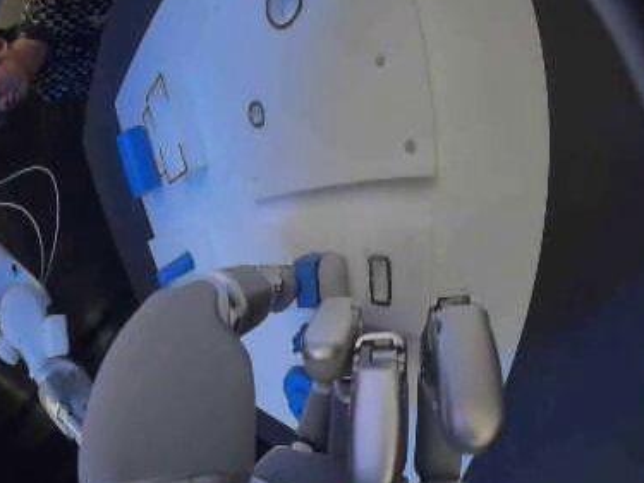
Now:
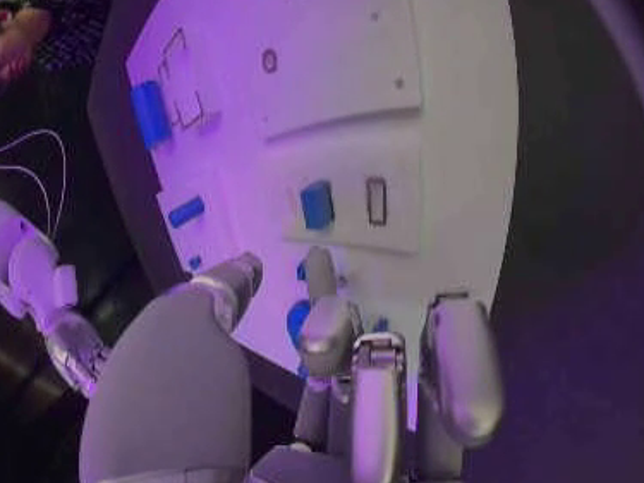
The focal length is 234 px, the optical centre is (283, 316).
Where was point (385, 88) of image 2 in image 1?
[393, 152]
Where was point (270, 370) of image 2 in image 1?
[268, 423]
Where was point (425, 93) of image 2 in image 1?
[439, 159]
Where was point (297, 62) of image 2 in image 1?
[289, 117]
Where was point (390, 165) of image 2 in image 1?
[396, 242]
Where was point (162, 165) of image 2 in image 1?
[152, 214]
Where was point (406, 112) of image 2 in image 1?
[416, 179]
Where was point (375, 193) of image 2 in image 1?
[378, 271]
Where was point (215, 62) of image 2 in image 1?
[200, 111]
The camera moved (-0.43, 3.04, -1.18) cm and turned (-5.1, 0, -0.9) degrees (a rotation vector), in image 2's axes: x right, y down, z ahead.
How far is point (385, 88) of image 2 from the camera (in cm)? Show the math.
Match in image 1: (393, 152)
Lens distortion: too large to triangulate
Estimated depth ~ 9.0 cm
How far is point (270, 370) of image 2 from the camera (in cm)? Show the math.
Match in image 1: (268, 423)
Lens distortion: too large to triangulate
Estimated depth ~ 35.6 cm
